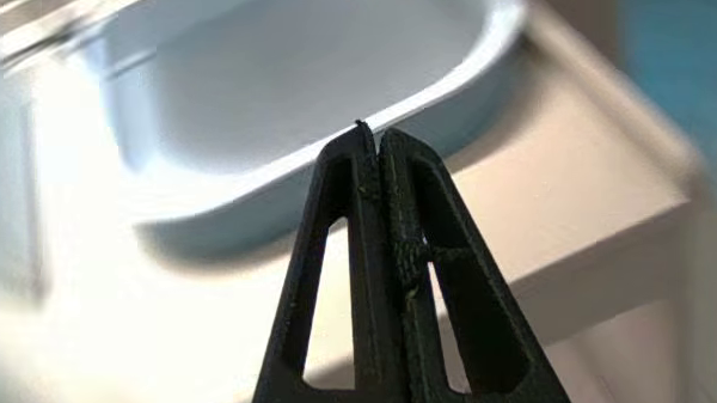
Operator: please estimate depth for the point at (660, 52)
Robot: About 188.9 cm.
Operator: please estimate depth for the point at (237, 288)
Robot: About 54.3 cm.
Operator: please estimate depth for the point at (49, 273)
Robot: About 60.4 cm.
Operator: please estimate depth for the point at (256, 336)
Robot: About 50.8 cm.
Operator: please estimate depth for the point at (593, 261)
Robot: About 50.5 cm.
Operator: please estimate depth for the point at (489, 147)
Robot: About 57.0 cm.
